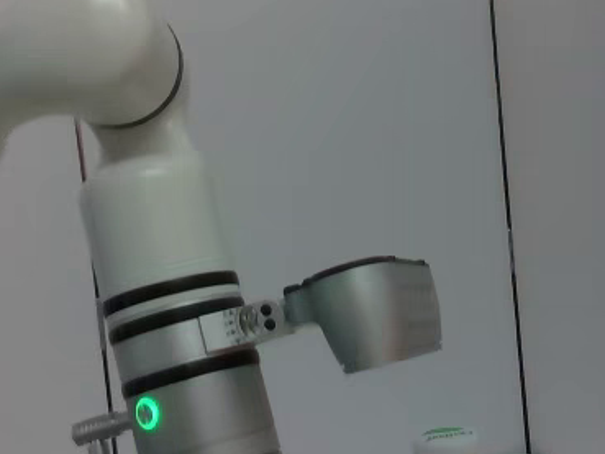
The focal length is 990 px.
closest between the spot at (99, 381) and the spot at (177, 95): The spot at (177, 95).
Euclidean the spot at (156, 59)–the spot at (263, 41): 52.2 centimeters.
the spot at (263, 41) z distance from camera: 91.6 centimeters.
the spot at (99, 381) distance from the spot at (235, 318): 51.9 centimeters.
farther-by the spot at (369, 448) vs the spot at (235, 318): 55.5 centimeters.
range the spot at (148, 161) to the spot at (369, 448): 60.7 centimeters.
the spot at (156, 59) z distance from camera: 40.5 centimeters.
